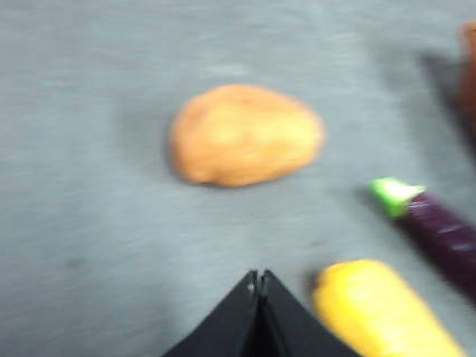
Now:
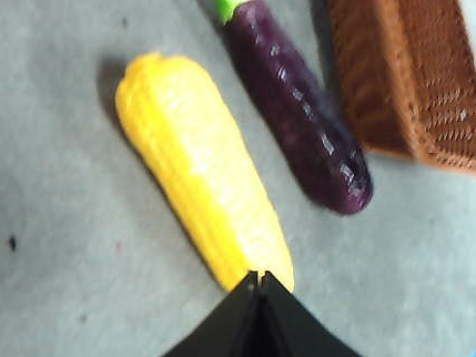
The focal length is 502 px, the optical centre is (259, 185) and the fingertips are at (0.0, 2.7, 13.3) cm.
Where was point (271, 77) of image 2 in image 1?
[449, 251]
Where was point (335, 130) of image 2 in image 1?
out of view
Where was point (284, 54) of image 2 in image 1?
[457, 230]
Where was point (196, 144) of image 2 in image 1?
[384, 327]
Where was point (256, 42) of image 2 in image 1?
[428, 227]
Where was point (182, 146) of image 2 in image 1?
[370, 331]
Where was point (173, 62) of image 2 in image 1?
[357, 264]
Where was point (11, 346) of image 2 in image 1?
out of view
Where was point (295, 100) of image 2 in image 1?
out of view
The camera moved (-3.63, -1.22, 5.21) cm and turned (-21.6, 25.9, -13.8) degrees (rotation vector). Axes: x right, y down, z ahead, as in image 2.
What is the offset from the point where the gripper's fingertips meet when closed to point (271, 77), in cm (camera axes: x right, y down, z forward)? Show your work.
Same point in image 1: (449, 251)
Lens distortion: small
Corrected for the turn = (449, 251) rotated by (21.6, -25.9, 13.8) degrees = (217, 74)
Shift in x = 217 - 271 = -54 px
Pixels from centre = 217 - 259 = -42 px
Depth = (focal length · move right - pixels from centre · move ahead) / shift = (502 · (-3.63) - (-42) · 5.21) / (-54) = (-1822.26 - (-218.82)) / (-54) = -1603.44 / (-54) = 29.7 cm
Right of the camera = (x - centre x) · depth / focal length = (271 - 259) · 29.7 / 502 = 0.7 cm
Down from the camera = (y - centre y) · depth / focal length = (77 - 185) · 29.7 / 502 = -6.4 cm
From the fingertips = (right, down, depth) - fingertips = (0.7, -6.4, 29.7) - (0.0, 2.7, 13.3) = (0.7, -9.1, 16.4) cm
Between the fingers? no
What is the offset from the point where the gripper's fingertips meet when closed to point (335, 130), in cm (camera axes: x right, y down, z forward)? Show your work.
Same point in image 1: out of view, so can't triangulate
Depth by eye ≈ 30.6 cm
Right of the camera = (x - centre x) · depth / focal length = (335 - 259) · 30.6 / 502 = 4.6 cm
Down from the camera = (y - centre y) · depth / focal length = (130 - 185) · 30.6 / 502 = -3.4 cm
From the fingertips = (right, down, depth) - fingertips = (4.6, -3.4, 30.6) - (0.0, 2.7, 13.3) = (4.6, -6.1, 17.3) cm
Between the fingers? no
